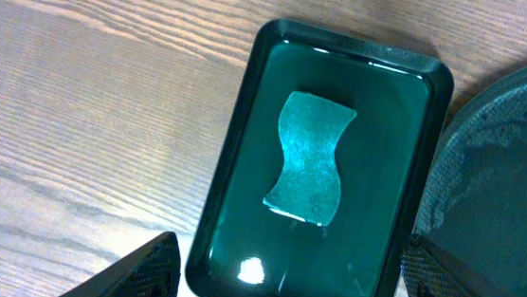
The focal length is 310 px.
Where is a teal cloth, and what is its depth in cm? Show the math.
Location: (302, 197)
Endpoints: (298, 218), (321, 98)
Size in pixels = √((321 - 298)² + (218 - 98)²) = 122 px
True size ≈ 11.5 cm
Depth = focal length × true size / size in pixels = 310 × 11.5 / 122 = 29.2 cm
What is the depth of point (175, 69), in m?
0.336
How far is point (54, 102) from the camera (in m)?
0.343
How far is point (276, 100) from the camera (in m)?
0.323
